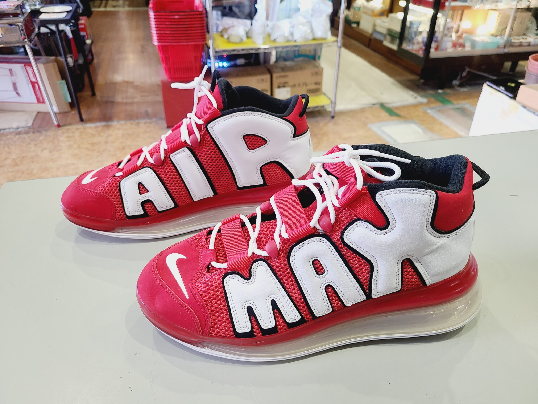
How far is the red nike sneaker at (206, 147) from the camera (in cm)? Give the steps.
Edges: (61, 198), (307, 122)
Real size across the line of sight ≈ 30.2 cm
Apparent size = sqrt((307 - 61)^2 + (198 - 122)^2) = 257 px
Focal length ≈ 400 px
Distance from the camera = focal length * real size / apparent size = 400 * 30.2 / 257 = 47.0 cm
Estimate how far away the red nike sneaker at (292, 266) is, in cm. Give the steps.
Edges: (137, 282), (474, 225)
Real size across the line of sight ≈ 28.3 cm
Apparent size = sqrt((474 - 137)^2 + (282 - 225)^2) = 342 px
Distance from the camera = focal length * real size / apparent size = 400 * 28.3 / 342 = 33.1 cm
